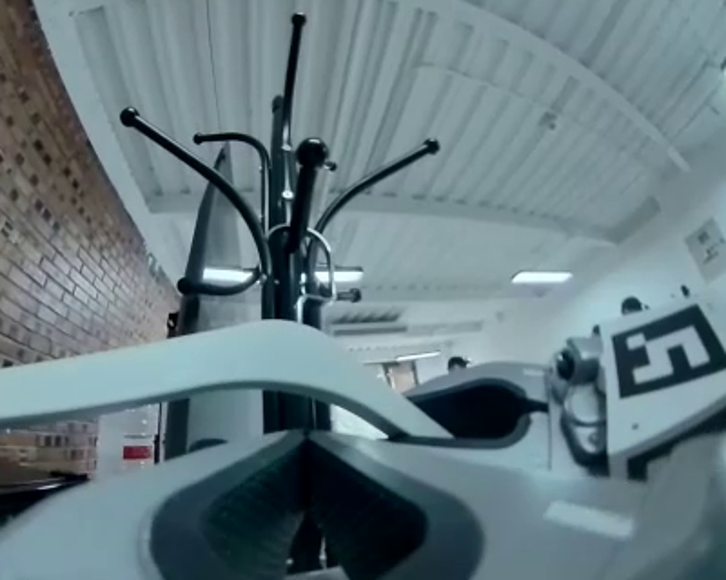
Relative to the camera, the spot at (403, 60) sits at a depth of 4 feet.
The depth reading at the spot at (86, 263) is 3 feet.
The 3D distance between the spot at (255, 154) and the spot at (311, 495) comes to 6 feet.
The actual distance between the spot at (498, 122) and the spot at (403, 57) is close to 3 feet.
